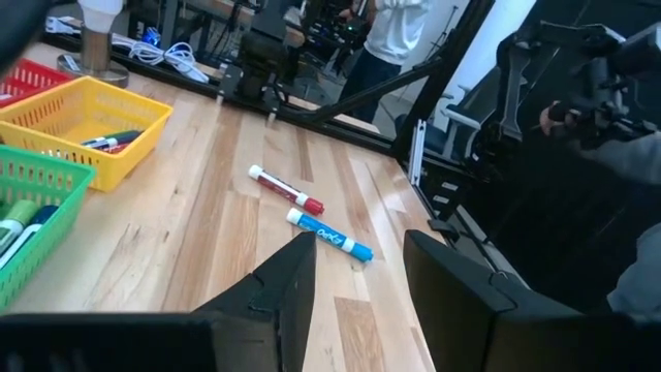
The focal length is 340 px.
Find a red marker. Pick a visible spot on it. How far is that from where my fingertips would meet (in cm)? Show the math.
Where the fingertips would meet: pixel (363, 247), depth ≈ 11.0 cm
Red marker: pixel (313, 206), depth ≈ 47.4 cm
Forward = object depth - fingertip depth = 47.4 - 11.0 = 36.4 cm
Right of the fingertips ≈ -3.7 cm
Down from the fingertips ≈ 0.5 cm
Straight-line distance = √(forward² + right² + down²) = √(36.4² + (-3.7)² + 0.5²) = 36.6 cm
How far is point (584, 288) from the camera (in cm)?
186.4
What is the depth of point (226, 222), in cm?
39.6
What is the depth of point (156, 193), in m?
0.39
